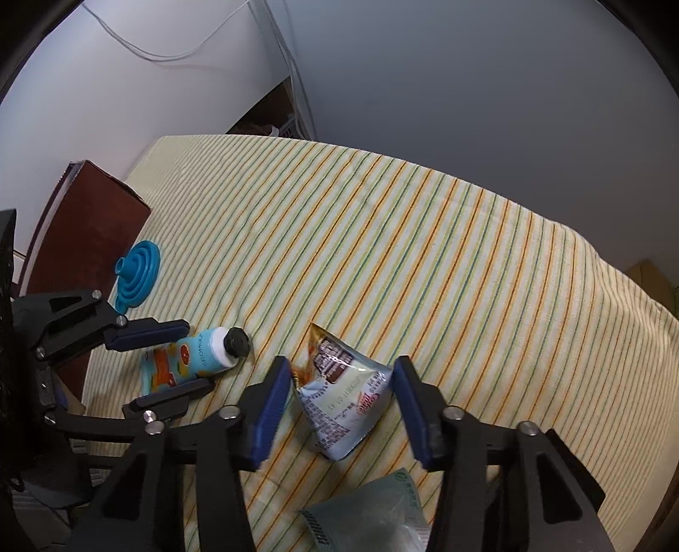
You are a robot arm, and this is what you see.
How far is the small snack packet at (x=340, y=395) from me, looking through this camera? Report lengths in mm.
approximately 100 mm
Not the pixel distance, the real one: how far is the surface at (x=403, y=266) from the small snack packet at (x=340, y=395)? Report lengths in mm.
approximately 67 mm
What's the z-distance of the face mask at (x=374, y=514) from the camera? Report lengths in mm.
approximately 89 mm
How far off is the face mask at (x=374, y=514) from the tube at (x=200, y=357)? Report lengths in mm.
approximately 118 mm
